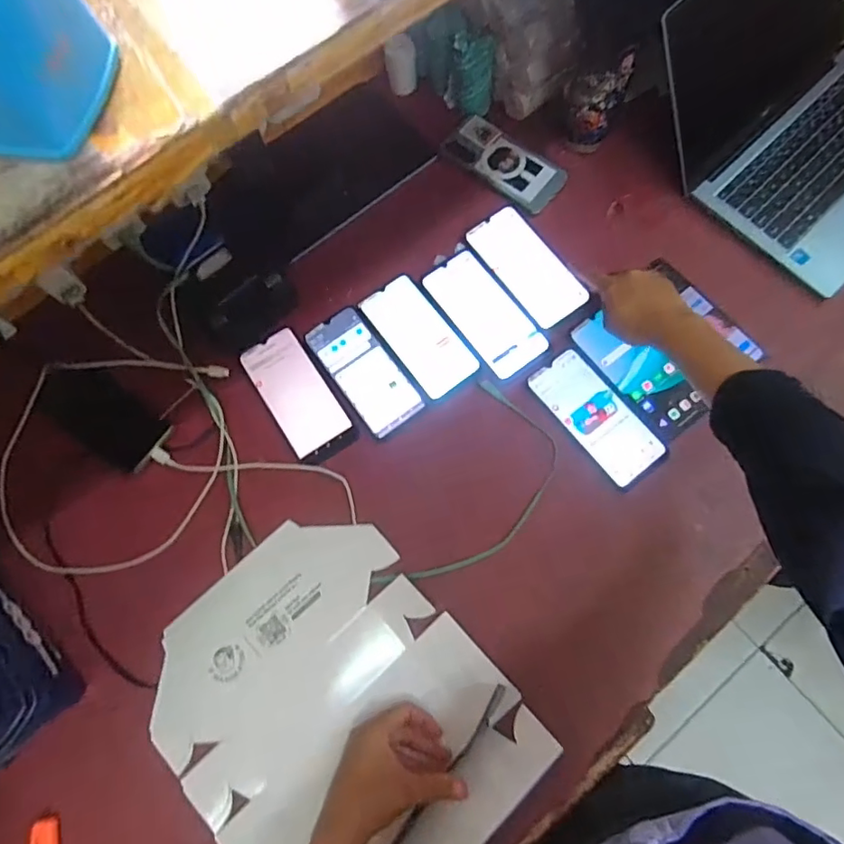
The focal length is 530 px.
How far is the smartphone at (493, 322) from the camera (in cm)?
63.4
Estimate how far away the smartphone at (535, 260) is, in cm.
64.5
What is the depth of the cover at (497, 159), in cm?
68.7
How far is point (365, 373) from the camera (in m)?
0.619
